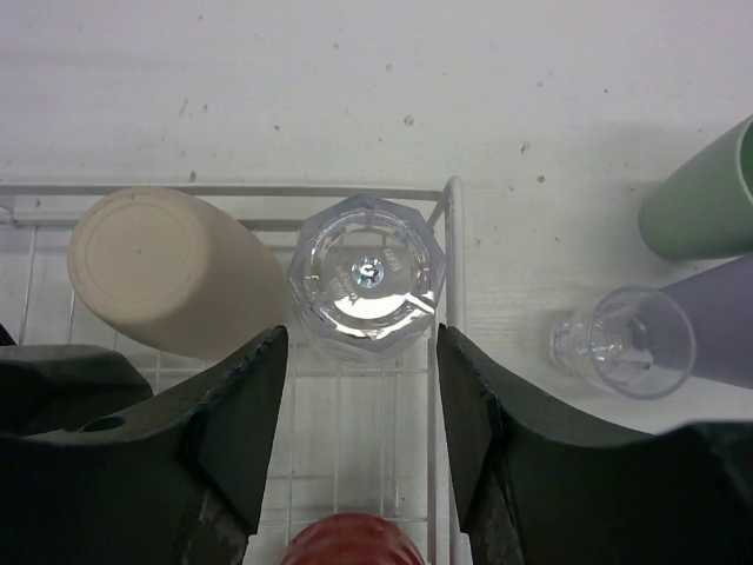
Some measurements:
does the beige cup @ (162, 265) fall within 0.12 metres of gripper tips
Reply YES or NO.
YES.
Give the distance from the end effector fingertips to the mint green cup @ (697, 217). Give it in m.
0.245
What is the current distance between the fingertips and the red mug? Give it in m.
0.111
